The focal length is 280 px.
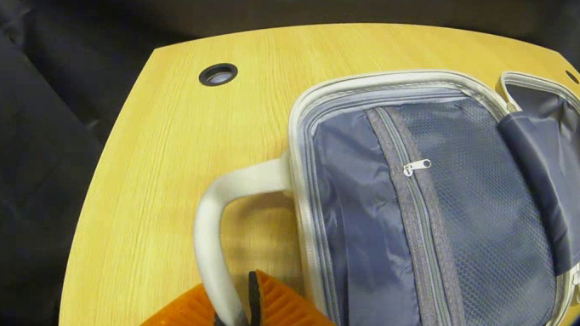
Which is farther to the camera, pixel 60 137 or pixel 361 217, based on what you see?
pixel 60 137

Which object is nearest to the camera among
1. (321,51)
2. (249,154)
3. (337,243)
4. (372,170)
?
(337,243)

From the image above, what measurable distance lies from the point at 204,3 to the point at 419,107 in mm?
374

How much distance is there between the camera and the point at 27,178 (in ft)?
1.21

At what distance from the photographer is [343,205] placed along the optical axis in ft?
0.57

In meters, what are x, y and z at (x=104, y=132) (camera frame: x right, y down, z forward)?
(-0.441, -0.086, 0.539)

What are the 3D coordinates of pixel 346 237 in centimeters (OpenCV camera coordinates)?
(3.6, 5.1, 16.0)

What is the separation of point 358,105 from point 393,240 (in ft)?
0.39

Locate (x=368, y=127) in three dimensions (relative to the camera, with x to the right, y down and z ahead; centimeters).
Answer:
(6.3, -3.1, 20.7)

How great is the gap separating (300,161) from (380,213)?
0.07 m

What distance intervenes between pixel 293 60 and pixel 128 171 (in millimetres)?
268

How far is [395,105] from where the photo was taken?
218mm

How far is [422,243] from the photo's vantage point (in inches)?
6.05

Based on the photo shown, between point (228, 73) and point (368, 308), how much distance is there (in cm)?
34.0

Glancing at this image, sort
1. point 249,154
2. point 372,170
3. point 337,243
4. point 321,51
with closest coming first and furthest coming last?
point 337,243 → point 372,170 → point 249,154 → point 321,51

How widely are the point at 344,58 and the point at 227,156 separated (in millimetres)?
237

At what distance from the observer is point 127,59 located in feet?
1.37

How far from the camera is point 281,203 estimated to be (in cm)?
20.8

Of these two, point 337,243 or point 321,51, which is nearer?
point 337,243

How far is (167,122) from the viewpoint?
288mm

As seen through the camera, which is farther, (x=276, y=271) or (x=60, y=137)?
(x=60, y=137)

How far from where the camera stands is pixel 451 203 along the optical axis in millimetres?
168

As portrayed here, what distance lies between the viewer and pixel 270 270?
0.578ft
